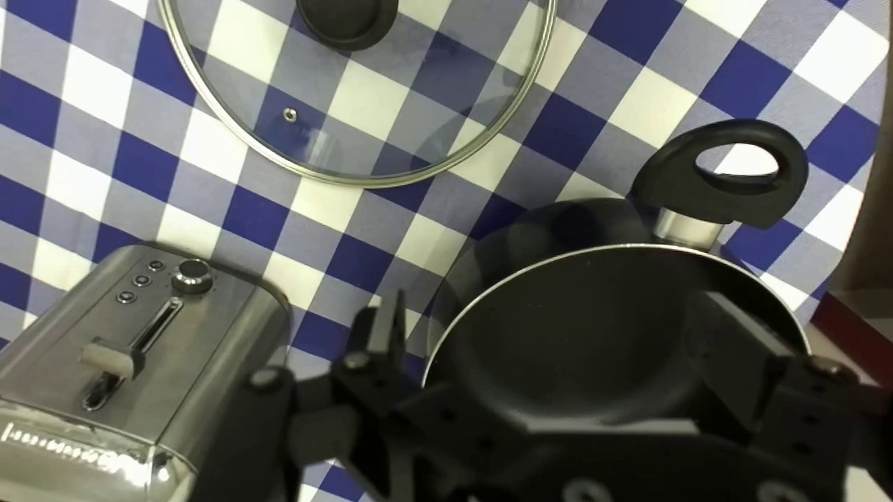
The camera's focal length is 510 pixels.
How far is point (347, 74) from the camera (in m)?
0.358
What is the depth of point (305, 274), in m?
0.429
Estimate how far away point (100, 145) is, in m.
0.387
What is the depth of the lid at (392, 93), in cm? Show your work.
Actual size ≈ 22.8 cm
Endpoints: (199, 93), (525, 93)
Size in pixels = 525 - 199 = 326 px
Distance from the camera = focal length * actual size / size in pixels = 510 * 22.8 / 326 = 35.7 cm
